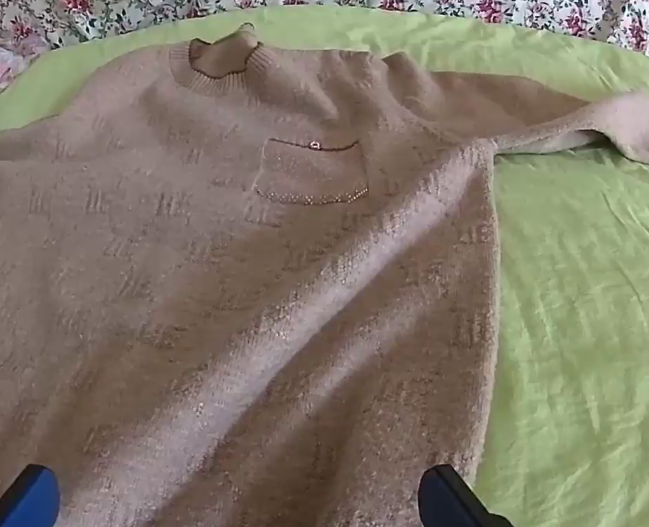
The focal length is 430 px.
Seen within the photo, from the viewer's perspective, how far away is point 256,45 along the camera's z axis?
1.384ft

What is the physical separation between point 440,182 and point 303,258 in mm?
97

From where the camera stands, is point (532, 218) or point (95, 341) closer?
point (95, 341)

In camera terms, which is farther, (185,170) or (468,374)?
(185,170)

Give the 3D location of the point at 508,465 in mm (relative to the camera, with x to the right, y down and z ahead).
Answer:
(89, 86, 171)

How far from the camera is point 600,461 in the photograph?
6.53 inches

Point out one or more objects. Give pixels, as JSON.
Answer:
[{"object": "green sheet", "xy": [628, 338]}]

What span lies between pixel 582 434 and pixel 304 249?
0.187 meters

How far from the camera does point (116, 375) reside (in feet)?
0.615

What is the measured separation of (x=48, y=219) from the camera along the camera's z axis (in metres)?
0.270

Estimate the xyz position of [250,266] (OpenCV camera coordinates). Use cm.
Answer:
(-4.3, 0.1, 25.0)

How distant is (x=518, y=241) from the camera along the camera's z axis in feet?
0.842

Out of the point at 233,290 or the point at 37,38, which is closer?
the point at 233,290

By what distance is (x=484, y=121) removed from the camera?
1.124 feet

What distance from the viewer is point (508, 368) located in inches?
8.00

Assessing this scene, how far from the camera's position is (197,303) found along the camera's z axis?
22.7 centimetres

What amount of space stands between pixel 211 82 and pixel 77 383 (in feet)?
1.079

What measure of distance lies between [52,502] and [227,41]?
1.559 feet
